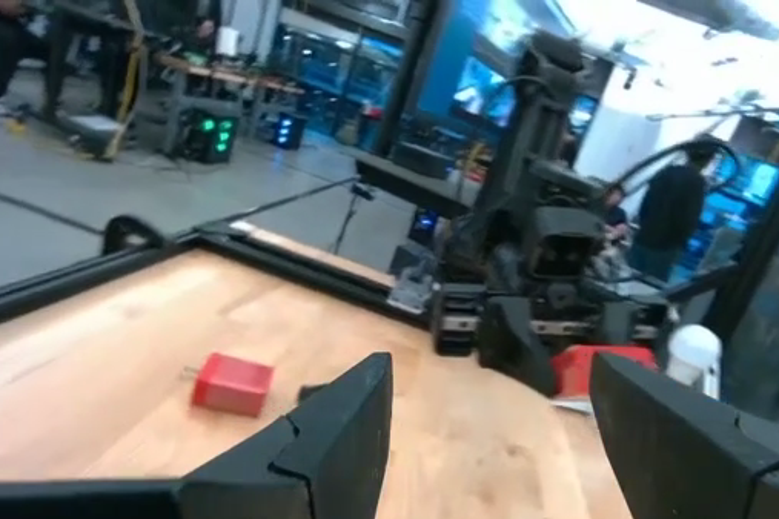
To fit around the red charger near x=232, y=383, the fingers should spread 56 mm.
